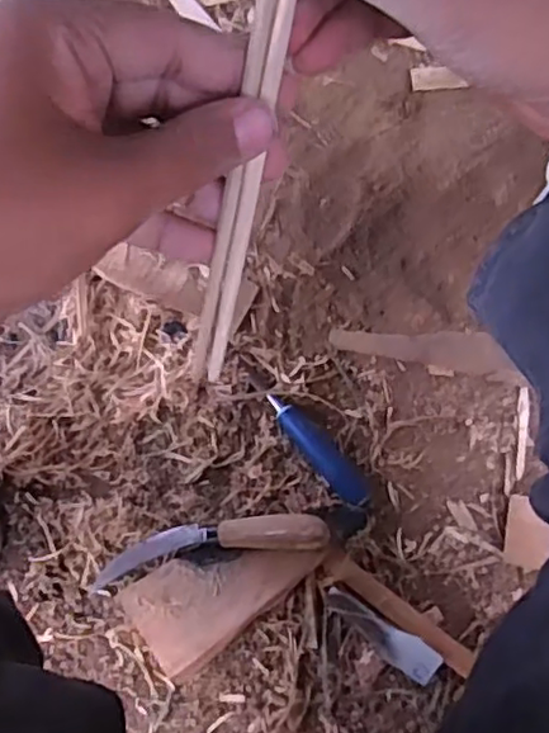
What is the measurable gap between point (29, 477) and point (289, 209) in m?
0.360

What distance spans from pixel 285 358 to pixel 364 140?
25.9 centimetres

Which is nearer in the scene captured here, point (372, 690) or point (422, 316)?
point (372, 690)

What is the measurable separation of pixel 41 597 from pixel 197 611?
0.459 feet

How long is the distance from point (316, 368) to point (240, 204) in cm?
47.1

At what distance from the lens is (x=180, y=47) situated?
0.775 ft

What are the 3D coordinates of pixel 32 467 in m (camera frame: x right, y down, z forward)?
(-0.222, 0.092, 0.706)

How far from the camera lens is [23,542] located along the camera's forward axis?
688mm

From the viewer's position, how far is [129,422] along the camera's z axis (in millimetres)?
714

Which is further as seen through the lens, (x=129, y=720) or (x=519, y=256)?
(x=129, y=720)

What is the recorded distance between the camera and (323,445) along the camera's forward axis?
27.18 inches

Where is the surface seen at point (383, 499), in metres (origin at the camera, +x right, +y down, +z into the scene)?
(0.096, 0.117, 0.684)

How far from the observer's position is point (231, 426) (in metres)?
0.705

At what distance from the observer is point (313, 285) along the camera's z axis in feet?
2.498

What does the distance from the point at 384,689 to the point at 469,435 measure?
0.755 ft

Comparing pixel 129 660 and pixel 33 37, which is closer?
pixel 33 37

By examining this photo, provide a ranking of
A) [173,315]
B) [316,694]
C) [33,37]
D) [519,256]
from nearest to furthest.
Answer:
1. [33,37]
2. [519,256]
3. [316,694]
4. [173,315]

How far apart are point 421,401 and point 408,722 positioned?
0.272 m

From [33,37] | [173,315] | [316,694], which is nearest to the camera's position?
[33,37]

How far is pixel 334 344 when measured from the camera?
29.29 inches

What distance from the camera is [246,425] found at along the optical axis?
705mm

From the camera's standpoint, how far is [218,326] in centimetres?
28.0

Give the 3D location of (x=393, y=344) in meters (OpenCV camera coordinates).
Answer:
(0.113, -0.021, 0.733)
